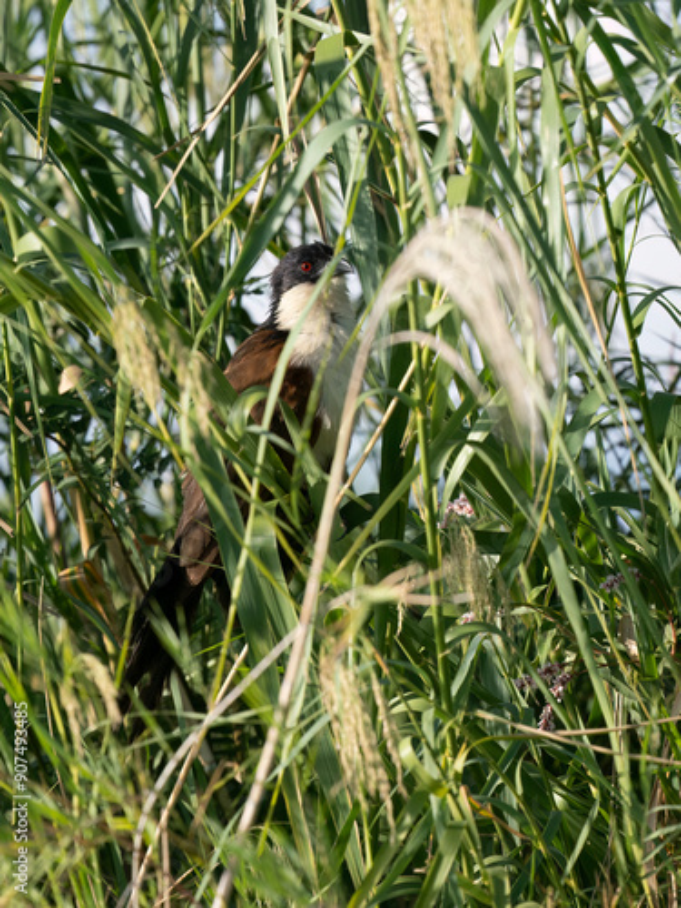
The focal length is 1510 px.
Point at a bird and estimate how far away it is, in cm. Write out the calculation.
Position in the image: (295, 394)
Edges: (124, 710), (342, 260)
Size in pixels = sqrt((342 - 124)**2 + (710 - 260)**2) = 500 px
Actual size ~ 40.0 cm
Distance = focal length * actual size / size in pixels = 1510 * 40.0 / 500 = 120.8 cm
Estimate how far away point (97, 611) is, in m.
1.165
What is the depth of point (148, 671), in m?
1.097
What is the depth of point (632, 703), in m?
0.914
